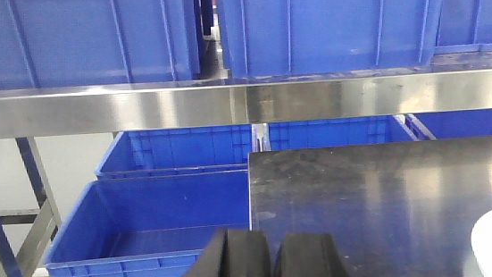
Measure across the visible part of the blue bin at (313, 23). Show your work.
Actual span ≈ 31.6 cm
Edge pixels: (220, 23), (437, 23)
Span in the image = 437 − 220 = 217 px
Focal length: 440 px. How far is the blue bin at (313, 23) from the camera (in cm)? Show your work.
Depth = focal length × actual span / span in the image = 440 × 31.6 / 217 = 64.1 cm
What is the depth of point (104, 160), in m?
1.203
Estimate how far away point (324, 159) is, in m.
0.610
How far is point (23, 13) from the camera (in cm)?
59.6
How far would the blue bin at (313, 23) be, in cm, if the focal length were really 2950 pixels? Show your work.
Depth = focal length × actual span / span in the image = 2950 × 31.6 / 217 = 429.6 cm
